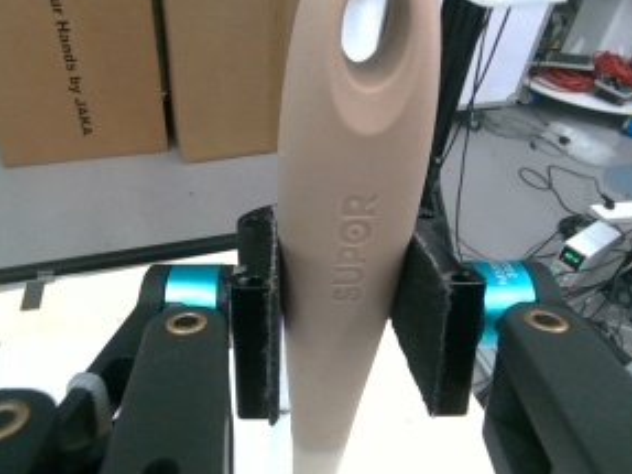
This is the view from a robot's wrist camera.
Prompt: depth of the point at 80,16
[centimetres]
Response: 147.7cm

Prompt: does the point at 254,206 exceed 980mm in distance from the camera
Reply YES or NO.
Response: YES

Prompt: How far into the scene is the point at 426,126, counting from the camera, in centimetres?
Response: 8.1cm

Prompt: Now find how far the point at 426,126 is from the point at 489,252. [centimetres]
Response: 174.9cm

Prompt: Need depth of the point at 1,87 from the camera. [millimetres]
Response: 1532mm

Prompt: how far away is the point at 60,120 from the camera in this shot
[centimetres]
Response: 168.1cm

